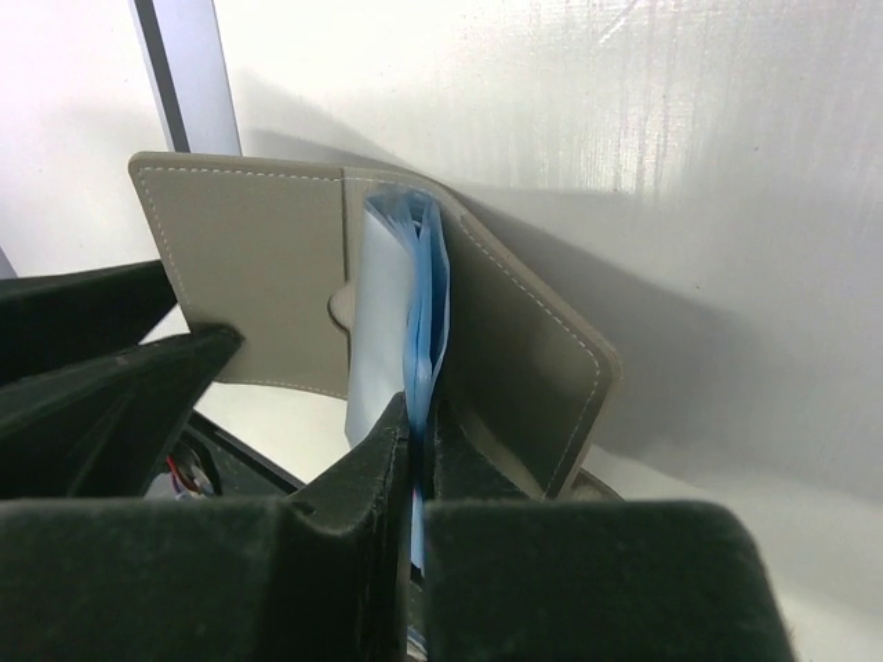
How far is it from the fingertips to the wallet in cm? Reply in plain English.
Approximately 7.0 centimeters.
